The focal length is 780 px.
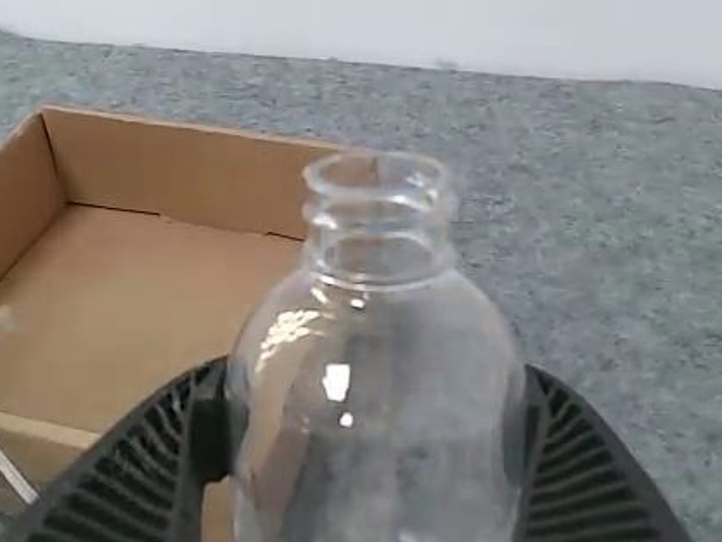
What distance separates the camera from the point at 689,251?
1.118ft

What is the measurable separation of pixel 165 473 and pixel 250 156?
0.764ft

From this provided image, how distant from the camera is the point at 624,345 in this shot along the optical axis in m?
0.30

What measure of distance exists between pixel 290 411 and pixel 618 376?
207mm

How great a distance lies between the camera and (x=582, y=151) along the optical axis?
0.40 metres

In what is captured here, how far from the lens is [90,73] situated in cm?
45.8

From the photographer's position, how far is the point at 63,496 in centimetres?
9.3

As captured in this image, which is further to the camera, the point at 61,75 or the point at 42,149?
the point at 61,75

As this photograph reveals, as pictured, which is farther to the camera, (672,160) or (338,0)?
(338,0)

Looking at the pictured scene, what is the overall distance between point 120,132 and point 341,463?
0.25m

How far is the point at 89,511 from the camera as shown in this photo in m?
0.09

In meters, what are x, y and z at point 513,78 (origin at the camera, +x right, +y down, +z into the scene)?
(0.089, -0.112, 0.451)

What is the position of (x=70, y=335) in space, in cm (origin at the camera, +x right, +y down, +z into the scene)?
(-11.4, 2.5, 30.7)

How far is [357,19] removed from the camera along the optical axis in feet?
1.48

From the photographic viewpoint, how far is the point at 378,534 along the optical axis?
116 millimetres

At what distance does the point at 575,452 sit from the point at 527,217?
26.5cm

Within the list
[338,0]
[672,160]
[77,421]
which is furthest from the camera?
[338,0]

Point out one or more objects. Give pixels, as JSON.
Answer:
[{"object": "upright clear bottle", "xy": [373, 343]}]
